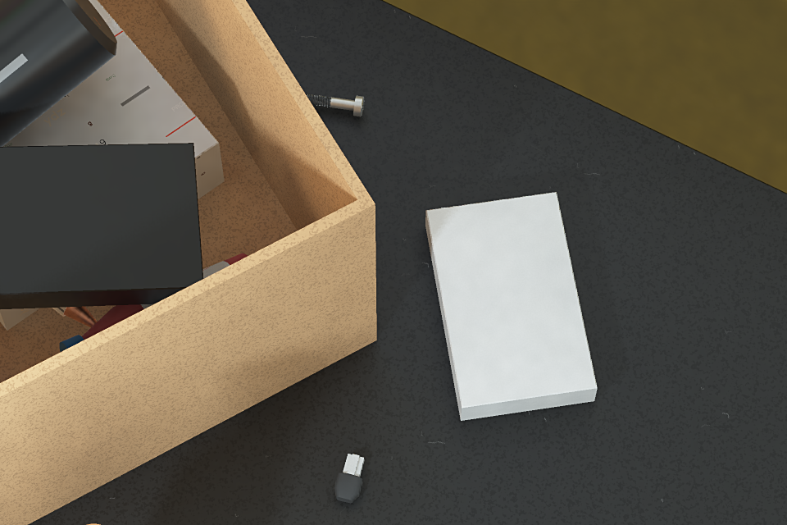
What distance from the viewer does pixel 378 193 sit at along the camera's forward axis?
170.3cm

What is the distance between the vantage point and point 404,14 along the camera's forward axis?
1.766 m

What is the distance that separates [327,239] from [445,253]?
20.8 centimetres

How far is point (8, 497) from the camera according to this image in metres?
1.538

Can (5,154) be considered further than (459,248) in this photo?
No

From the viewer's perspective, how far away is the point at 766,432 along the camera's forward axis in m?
1.626

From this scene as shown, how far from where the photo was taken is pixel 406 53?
1.752 meters

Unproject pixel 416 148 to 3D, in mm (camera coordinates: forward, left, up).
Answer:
(1719, -17, 85)

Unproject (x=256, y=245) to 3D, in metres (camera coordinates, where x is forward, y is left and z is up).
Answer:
(1.682, 0.099, 0.012)

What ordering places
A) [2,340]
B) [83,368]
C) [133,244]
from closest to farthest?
[83,368] < [133,244] < [2,340]

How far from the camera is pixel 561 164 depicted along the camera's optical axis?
1.713m

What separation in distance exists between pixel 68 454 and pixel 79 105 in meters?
0.271

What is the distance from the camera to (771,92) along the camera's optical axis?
207.6 cm

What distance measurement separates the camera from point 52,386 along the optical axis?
56.19 inches

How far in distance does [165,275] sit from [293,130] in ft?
0.421

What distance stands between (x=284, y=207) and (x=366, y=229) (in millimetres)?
218

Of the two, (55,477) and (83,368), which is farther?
(55,477)
